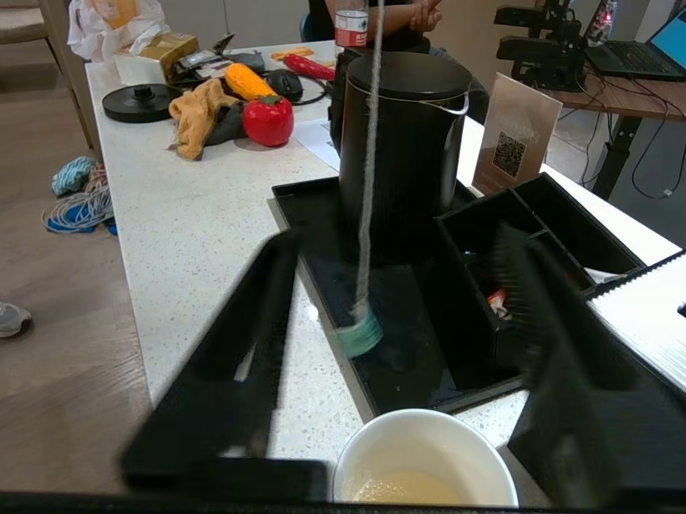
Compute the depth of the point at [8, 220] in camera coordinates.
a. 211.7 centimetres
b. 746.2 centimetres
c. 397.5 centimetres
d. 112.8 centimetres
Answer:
a.
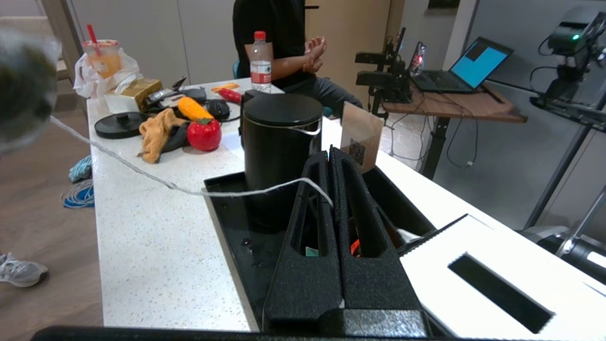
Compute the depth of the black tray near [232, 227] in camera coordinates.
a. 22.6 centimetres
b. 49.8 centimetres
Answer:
b.
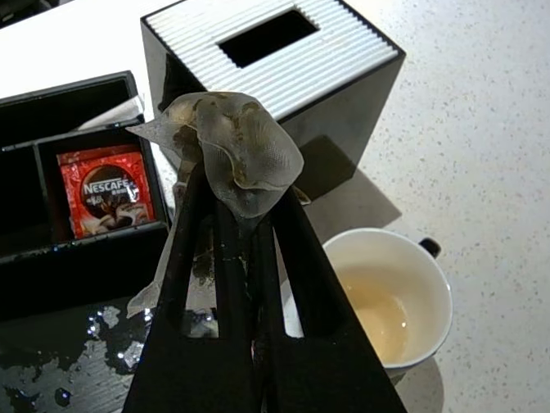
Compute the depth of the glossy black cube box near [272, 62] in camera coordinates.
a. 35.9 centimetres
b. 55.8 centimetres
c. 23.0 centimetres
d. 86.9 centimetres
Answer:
a.
